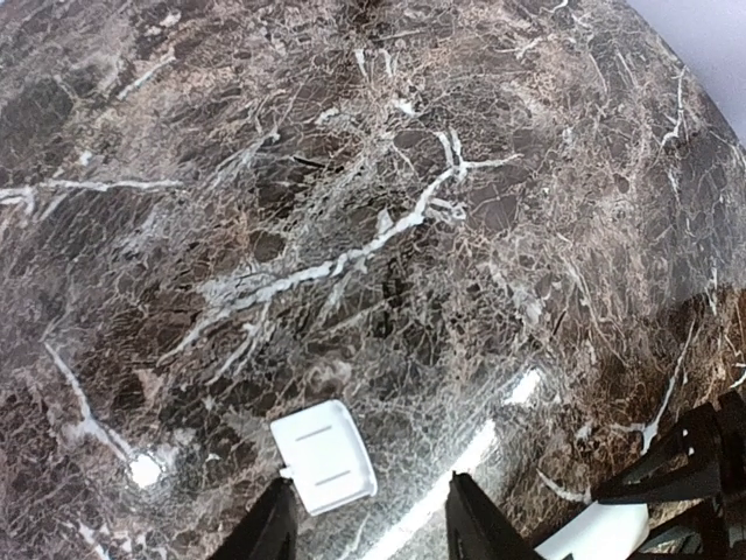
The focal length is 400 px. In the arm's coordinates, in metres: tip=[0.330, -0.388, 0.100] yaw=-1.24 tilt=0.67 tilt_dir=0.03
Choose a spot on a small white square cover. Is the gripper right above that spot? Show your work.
Small white square cover: pixel (319, 442)
Going straight down, the gripper lands at: (331, 441)
Offset right in the image ≈ -0.004 m
Offset up in the image ≈ -0.001 m
Image right, in the arm's axes = (cos(yaw), sin(yaw)) = (cos(-1.24), sin(-1.24)) = (0.325, -0.946)
Image up, in the arm's axes = (-sin(yaw), cos(yaw)) = (0.946, 0.325)
Move = offset right × image right + offset up × image up = -0.004 × (0.325, -0.946) + (-0.001) × (0.946, 0.325) = (-0.002, 0.003) m
Goal = tip + move = (0.330, -0.388) + (-0.002, 0.003) = (0.328, -0.385) m
Distance to move = √((-0.002)² + 0.003²) = 0.004 m
Lined up (within 0.02 m)? 0.004 < 0.02, so yes
